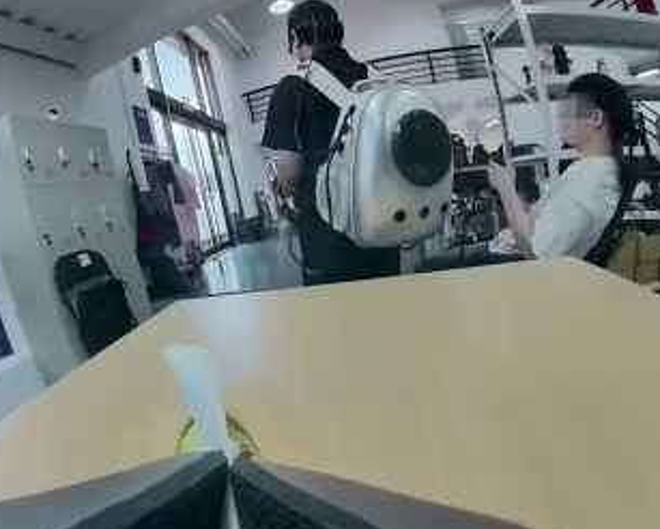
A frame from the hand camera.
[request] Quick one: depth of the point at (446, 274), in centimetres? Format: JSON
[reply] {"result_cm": 72.8}
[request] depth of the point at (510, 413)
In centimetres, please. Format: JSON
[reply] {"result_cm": 26.6}
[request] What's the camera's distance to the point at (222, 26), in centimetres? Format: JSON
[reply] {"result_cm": 508.1}
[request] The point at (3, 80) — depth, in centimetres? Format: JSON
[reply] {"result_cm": 139.6}
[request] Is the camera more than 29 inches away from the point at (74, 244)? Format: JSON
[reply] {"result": true}
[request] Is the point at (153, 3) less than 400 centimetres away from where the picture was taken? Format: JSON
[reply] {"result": true}
